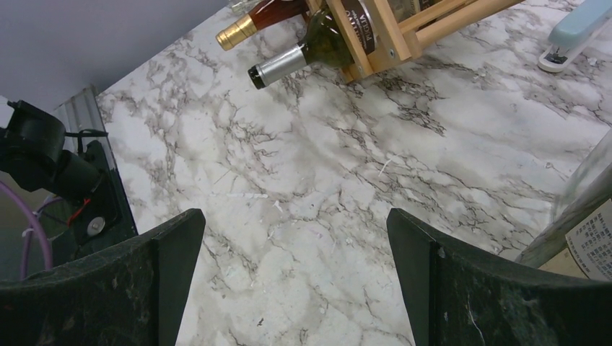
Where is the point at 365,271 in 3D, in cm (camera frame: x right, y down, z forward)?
(5.7, 9.6, 31.0)

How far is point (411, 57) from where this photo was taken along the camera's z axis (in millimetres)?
224

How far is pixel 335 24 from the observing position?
1.162 ft

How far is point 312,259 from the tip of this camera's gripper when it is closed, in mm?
196

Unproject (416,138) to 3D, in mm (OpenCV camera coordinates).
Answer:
(127, -43, 367)

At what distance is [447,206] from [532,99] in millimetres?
163

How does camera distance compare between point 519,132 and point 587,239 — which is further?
point 519,132

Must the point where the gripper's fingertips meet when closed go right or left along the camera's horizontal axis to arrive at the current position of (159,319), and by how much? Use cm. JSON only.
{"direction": "left", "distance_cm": 4.4}

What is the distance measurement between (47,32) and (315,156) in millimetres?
564

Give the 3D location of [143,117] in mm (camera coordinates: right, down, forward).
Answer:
(-292, -103, 551)

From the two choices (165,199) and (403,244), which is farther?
(165,199)

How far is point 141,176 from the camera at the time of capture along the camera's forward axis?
475 millimetres

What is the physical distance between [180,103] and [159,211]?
0.672 ft

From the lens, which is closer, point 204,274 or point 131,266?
point 131,266

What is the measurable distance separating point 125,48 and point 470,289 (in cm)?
76.5

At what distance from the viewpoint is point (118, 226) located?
1.439 feet

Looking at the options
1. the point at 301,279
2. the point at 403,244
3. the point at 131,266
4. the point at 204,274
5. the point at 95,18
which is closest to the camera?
the point at 131,266

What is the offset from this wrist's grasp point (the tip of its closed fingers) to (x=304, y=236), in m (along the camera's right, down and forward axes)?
(0.002, 0.049, 0.198)

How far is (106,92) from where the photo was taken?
0.632 m

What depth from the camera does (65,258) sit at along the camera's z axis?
433 millimetres

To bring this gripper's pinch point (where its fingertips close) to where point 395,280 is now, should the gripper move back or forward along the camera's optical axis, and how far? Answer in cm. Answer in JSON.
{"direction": "forward", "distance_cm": 14.9}

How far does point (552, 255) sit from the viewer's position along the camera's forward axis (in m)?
0.180

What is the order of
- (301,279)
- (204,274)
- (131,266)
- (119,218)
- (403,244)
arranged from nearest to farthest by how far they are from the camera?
1. (131,266)
2. (403,244)
3. (301,279)
4. (204,274)
5. (119,218)

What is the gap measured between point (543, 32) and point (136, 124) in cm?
62.2

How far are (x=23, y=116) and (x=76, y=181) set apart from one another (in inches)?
4.15

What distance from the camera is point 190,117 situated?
1.674 ft

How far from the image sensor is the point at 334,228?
342 millimetres
